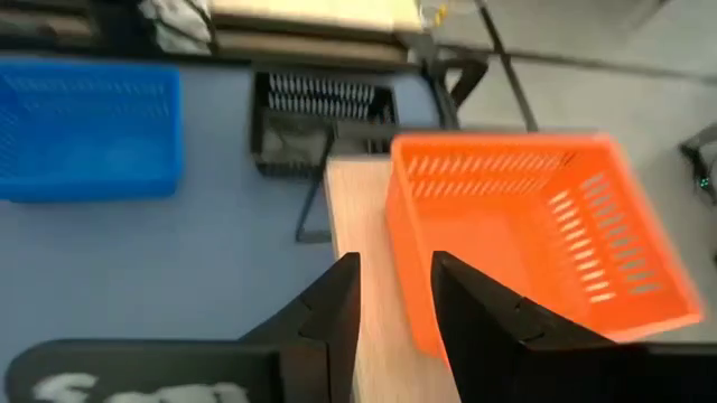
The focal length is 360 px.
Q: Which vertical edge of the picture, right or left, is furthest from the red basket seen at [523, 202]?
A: left
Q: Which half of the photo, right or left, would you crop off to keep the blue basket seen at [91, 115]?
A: right
